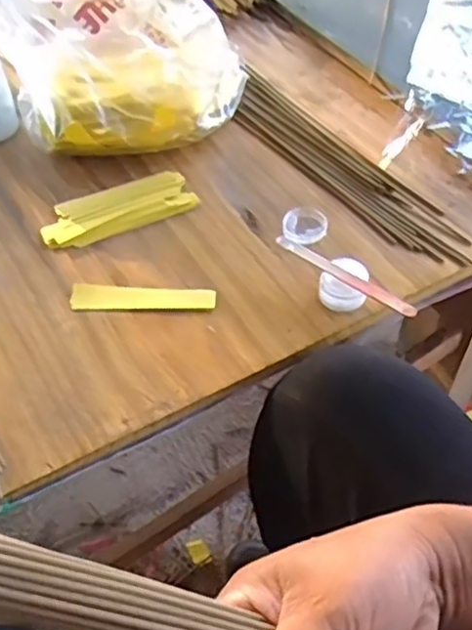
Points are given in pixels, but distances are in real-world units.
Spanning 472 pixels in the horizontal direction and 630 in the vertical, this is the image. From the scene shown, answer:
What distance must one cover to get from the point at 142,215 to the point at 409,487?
0.327 meters

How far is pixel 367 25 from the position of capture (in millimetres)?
752

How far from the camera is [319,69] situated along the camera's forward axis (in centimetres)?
72.7

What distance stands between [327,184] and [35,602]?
0.470 m

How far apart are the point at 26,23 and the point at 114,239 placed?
0.775 ft

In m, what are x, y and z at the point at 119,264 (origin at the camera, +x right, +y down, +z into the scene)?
(-0.098, -0.042, 0.543)

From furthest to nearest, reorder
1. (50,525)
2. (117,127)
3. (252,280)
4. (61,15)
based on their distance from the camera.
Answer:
1. (50,525)
2. (61,15)
3. (117,127)
4. (252,280)

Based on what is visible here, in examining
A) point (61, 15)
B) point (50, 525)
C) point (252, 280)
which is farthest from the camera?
point (50, 525)

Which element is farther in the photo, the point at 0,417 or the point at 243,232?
the point at 243,232

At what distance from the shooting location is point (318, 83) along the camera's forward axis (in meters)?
0.708

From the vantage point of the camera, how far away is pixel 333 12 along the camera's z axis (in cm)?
78.4

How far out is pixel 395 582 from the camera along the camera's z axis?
0.250 m

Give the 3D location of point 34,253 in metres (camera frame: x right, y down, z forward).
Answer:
(-0.174, -0.053, 0.556)

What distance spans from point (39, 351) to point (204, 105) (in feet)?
0.944

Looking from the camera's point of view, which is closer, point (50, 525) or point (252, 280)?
point (252, 280)

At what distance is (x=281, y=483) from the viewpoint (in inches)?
17.54

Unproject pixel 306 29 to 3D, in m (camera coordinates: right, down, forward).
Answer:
(0.079, -0.324, 0.766)

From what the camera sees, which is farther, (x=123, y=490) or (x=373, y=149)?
(x=123, y=490)

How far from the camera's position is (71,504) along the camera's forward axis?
2.746 ft

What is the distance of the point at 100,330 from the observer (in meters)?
0.500

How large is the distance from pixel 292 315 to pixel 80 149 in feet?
0.886

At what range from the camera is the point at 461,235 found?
55.2 centimetres

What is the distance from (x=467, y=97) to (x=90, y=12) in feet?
1.365
